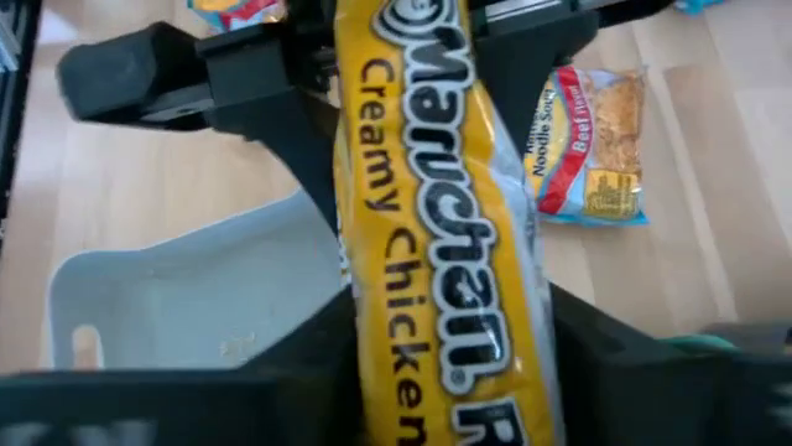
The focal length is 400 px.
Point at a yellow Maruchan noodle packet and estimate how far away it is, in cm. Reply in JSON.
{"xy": [460, 384], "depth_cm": 6.5}
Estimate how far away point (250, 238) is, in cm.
30.8
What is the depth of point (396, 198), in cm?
7.2
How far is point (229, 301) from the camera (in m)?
0.303
